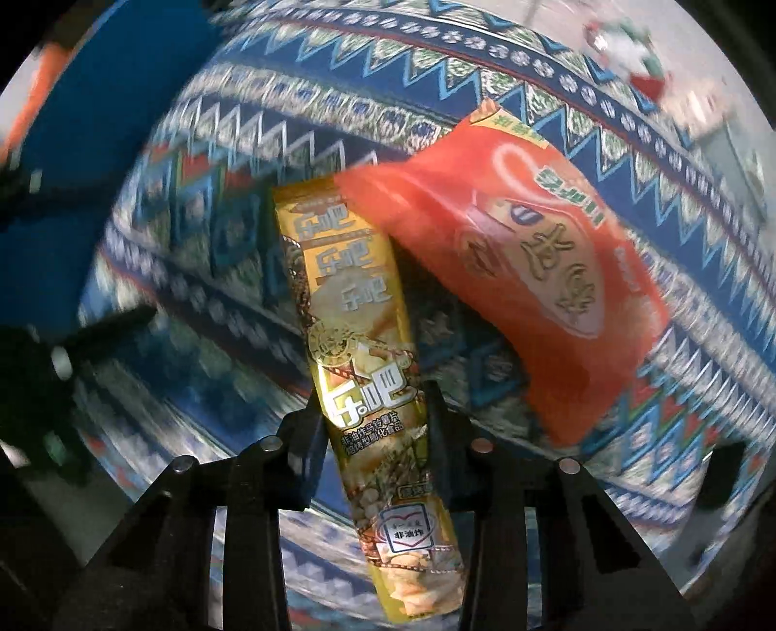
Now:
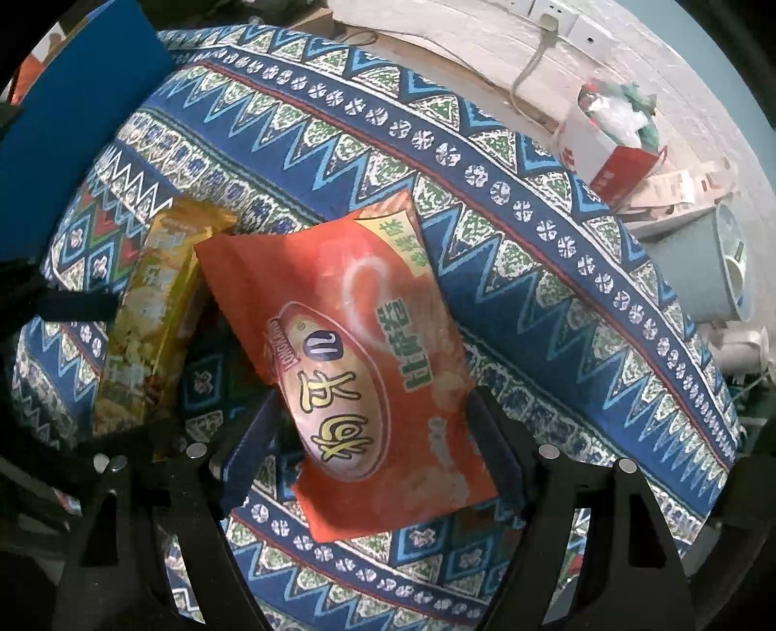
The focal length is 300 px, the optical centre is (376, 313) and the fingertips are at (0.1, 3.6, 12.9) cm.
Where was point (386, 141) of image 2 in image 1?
[490, 60]
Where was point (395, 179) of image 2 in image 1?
[509, 88]
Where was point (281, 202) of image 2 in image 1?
[413, 111]
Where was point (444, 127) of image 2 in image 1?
[521, 44]
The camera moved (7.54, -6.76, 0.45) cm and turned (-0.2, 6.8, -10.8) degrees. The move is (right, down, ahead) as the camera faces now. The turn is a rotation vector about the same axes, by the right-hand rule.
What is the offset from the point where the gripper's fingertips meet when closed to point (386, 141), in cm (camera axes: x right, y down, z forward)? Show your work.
Match in image 1: (490, 60)
Lens distortion: too large to triangulate
Depth by eye ≈ 13.6 cm
Right of the camera ≈ 0.6 cm
Down from the camera ≈ -8.9 cm
From the fingertips = (right, down, depth) − fingertips = (0.6, -8.9, 13.6) − (0.1, 3.6, 12.9) = (0.5, -12.5, 0.7) cm
Between the fingers? no
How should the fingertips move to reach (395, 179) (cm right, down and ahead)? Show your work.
Match in image 1: (509, 88)
Lens distortion: too large to triangulate
Depth by eye ≈ 13.5 cm
Right of the camera ≈ 0.9 cm
Down from the camera ≈ -6.5 cm
From the fingertips = (right, down, depth) − fingertips = (0.9, -6.5, 13.5) − (0.1, 3.6, 12.9) = (0.8, -10.1, 0.6) cm
Between the fingers? no
